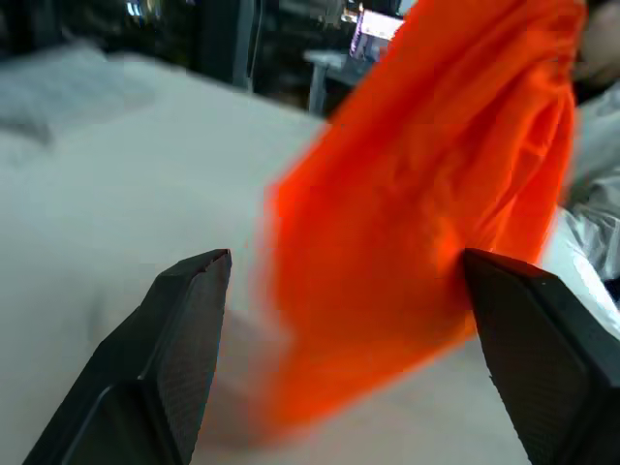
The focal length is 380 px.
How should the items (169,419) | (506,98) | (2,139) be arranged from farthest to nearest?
1. (2,139)
2. (506,98)
3. (169,419)

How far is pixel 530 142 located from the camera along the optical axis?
0.321 ft

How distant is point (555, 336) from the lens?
64 mm

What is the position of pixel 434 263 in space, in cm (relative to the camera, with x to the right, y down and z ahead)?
(3.1, 0.8, 9.6)

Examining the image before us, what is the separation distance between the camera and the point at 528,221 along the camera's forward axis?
0.109 metres

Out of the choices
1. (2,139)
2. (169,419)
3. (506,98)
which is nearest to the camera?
(169,419)

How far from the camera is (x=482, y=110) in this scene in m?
0.094

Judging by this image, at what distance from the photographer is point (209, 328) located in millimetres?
82

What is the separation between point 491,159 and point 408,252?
1.21 inches

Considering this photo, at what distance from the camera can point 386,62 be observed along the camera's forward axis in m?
0.096

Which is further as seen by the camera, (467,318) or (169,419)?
(467,318)

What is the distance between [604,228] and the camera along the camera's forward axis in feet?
2.437

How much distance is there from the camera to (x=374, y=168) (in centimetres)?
9.9

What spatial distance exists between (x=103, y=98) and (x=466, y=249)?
1.627 ft

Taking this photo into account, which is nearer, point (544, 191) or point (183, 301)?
point (183, 301)

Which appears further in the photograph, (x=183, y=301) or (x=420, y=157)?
(x=420, y=157)

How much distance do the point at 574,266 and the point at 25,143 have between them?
0.594 metres

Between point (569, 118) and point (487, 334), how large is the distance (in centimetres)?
6.4

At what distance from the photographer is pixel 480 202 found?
9.5 centimetres

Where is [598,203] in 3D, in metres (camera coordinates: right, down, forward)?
(0.577, -0.059, 0.762)

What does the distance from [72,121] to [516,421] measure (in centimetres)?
46.4

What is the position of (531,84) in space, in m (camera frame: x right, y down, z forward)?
(0.054, -0.036, 0.092)

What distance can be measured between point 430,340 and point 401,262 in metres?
0.024
